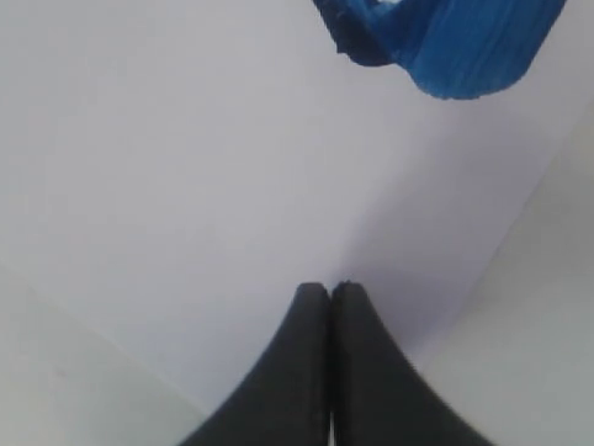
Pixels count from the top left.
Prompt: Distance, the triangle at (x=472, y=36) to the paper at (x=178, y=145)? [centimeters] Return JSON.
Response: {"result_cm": 7}

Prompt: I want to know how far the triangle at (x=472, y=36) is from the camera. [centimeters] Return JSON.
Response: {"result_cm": 14}

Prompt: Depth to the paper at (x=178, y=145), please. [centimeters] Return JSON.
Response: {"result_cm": 14}

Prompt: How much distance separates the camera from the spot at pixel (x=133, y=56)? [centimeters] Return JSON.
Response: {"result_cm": 15}

